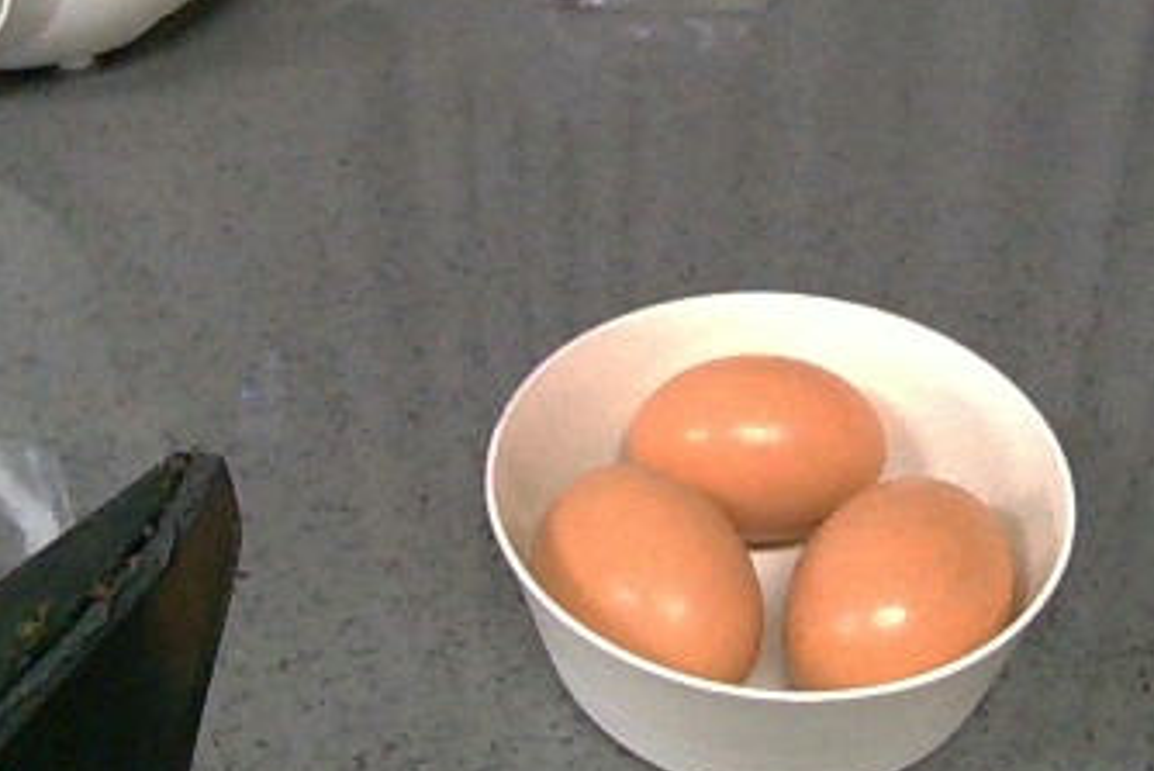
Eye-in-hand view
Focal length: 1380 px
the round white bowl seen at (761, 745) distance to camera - 24.7 centimetres
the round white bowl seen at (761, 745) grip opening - 11.6 centimetres
